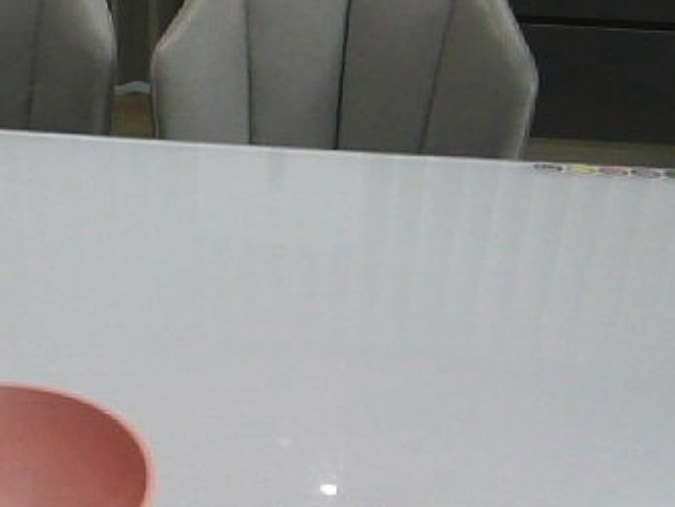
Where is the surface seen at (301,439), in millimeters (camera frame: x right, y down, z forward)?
(-17, 89, 473)

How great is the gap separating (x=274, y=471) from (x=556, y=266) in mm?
322

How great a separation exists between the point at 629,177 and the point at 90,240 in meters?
0.472

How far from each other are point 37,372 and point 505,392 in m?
0.246

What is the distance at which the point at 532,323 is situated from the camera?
2.019ft

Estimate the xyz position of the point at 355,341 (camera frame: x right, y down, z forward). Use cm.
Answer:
(1.0, 5.1, 57.3)

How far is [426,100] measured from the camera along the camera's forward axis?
132.9cm

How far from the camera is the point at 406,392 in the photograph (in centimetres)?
52.4

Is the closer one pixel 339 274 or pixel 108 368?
pixel 108 368

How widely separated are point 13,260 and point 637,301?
40.3 centimetres

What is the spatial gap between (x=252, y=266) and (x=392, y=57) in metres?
0.739

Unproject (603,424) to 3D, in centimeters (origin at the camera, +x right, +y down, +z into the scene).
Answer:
(13.1, 8.6, 51.2)

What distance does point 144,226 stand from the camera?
2.349 ft

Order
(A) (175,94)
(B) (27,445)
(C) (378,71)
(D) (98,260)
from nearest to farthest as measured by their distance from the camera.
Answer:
(B) (27,445), (D) (98,260), (A) (175,94), (C) (378,71)

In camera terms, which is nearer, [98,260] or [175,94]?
[98,260]

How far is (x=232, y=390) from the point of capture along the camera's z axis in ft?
1.672

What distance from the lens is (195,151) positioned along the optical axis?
89.1 centimetres

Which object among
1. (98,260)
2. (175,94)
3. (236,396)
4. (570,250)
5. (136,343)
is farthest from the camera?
(175,94)

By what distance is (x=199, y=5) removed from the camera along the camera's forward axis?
1.280 m

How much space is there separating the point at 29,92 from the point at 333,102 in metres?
0.414

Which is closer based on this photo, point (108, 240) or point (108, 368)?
point (108, 368)

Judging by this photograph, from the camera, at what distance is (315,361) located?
0.546 metres

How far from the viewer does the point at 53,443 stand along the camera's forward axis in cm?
38.0
